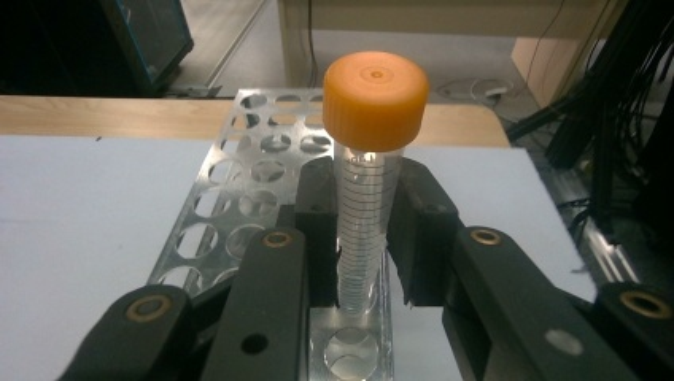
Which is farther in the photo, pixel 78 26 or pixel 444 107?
pixel 78 26

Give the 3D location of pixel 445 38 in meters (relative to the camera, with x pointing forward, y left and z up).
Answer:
(2.112, -0.670, 0.931)

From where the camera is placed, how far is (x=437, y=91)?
169.9 cm

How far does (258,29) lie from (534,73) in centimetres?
165.0

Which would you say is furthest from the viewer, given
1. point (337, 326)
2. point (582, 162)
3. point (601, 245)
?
point (582, 162)

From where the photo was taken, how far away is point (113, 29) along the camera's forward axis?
1232mm

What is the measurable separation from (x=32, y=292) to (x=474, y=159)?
342mm

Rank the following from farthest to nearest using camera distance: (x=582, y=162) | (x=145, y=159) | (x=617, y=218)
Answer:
(x=582, y=162) → (x=617, y=218) → (x=145, y=159)

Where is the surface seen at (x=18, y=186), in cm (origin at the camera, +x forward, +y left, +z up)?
(28.6, 26.6, 0.3)

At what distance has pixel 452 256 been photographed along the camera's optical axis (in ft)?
0.243

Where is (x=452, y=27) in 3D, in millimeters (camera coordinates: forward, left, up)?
(1320, -444, 625)

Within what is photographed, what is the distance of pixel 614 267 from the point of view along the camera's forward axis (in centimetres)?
101.7

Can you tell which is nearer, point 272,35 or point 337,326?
point 337,326

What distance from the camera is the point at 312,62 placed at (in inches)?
58.54

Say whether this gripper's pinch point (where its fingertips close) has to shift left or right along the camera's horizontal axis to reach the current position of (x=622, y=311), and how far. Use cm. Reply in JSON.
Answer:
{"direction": "right", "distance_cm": 3.7}

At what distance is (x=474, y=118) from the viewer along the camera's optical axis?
0.384 m

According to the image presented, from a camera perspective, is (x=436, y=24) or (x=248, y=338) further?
(x=436, y=24)

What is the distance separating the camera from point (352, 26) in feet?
4.454

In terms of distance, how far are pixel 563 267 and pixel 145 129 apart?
15.94 inches

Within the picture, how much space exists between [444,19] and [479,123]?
1.120 metres

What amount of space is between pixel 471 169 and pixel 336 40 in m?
1.761

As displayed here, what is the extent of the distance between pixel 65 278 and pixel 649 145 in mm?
1463

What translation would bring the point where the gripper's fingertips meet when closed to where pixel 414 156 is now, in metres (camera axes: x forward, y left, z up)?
(0.199, -0.061, 0.037)

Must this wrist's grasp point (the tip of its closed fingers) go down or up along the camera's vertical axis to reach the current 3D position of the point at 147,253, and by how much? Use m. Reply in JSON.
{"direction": "down", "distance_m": 0.037}

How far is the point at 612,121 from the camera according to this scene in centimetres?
109.2

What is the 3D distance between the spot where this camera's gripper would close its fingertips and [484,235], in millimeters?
46

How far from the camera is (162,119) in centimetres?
38.5
